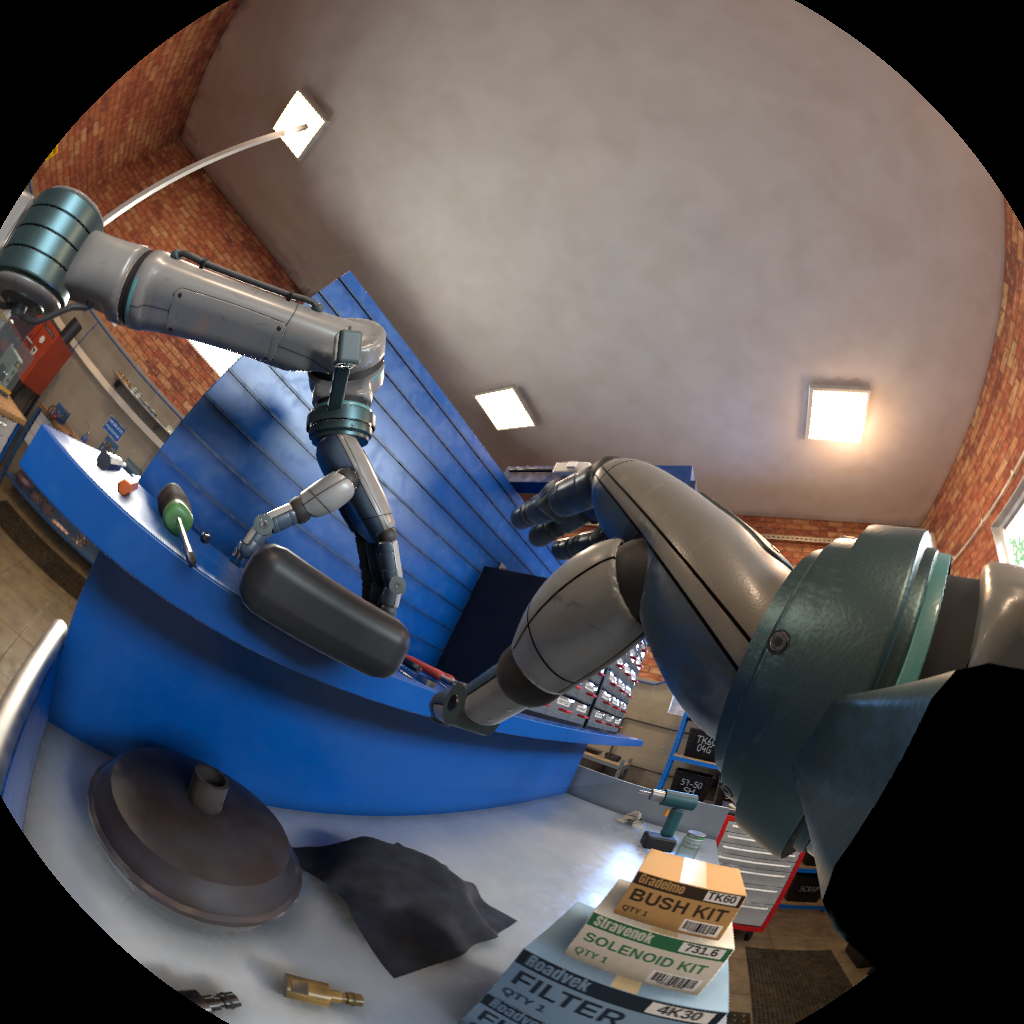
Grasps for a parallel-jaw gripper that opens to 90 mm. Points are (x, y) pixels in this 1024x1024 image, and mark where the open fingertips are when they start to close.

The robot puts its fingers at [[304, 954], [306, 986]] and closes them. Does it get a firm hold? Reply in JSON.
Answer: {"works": false, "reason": "finger_hits_object"}

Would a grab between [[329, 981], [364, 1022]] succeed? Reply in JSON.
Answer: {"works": true}

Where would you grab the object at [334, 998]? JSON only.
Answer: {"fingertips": [[275, 984], [366, 1007]]}

